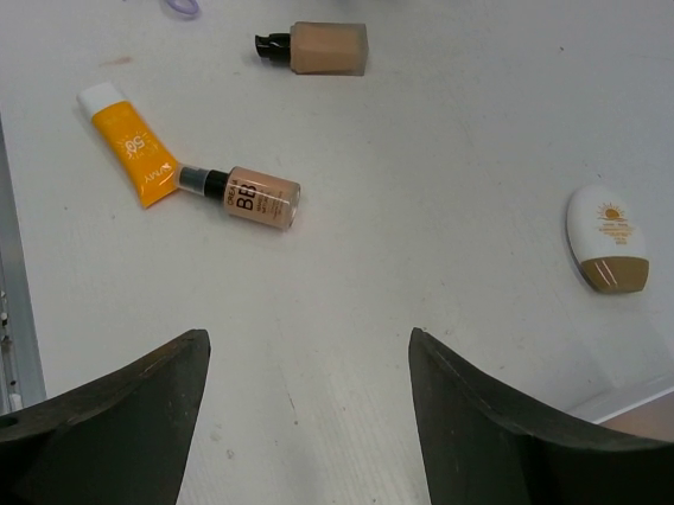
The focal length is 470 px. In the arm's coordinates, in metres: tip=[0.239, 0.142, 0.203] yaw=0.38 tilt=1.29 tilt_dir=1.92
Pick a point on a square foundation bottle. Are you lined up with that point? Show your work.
Square foundation bottle: at (318, 48)
Spot straight below the gripper: (287, 419)
Offset right in the picture ≈ 0.013 m
Offset up in the picture ≈ 0.315 m
Picture right, in the arm's axes = (cos(yaw), sin(yaw)) = (cos(0.38), sin(0.38)) = (0.929, 0.371)
Picture up, in the arm's axes = (-sin(yaw), cos(yaw)) = (-0.371, 0.929)
Move = offset right × picture right + offset up × picture up = 0.013 × (0.929, 0.371) + 0.315 × (-0.371, 0.929) = (-0.105, 0.297) m
Goal = tip + move = (0.239, 0.142) + (-0.105, 0.297) = (0.134, 0.439) m
Distance to move = √((-0.105)² + 0.297²) = 0.315 m
Lined up (within 0.02 m)? 0.315 ≥ 0.02, so no
